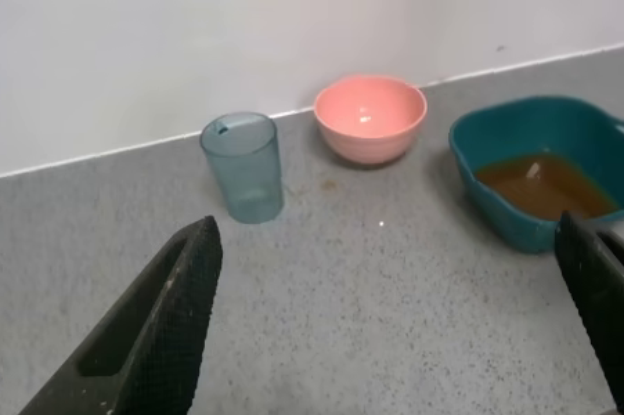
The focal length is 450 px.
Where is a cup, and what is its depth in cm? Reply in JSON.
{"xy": [242, 168], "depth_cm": 48.2}
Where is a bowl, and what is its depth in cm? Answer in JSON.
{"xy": [370, 118], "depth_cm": 64.1}
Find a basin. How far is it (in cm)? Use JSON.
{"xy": [563, 170], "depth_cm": 57.9}
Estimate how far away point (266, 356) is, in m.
0.432
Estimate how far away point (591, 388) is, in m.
0.402
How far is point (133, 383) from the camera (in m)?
0.073
